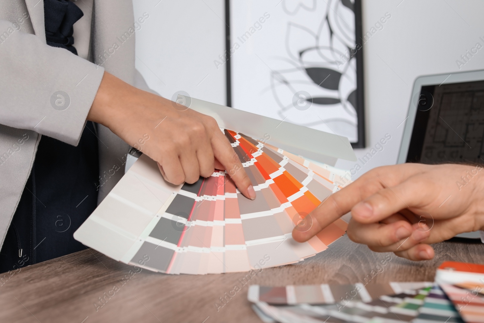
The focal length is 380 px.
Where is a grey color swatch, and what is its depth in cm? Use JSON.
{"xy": [154, 255], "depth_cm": 44.9}
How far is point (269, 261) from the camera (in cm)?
46.3
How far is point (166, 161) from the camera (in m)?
0.51
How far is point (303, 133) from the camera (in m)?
0.63
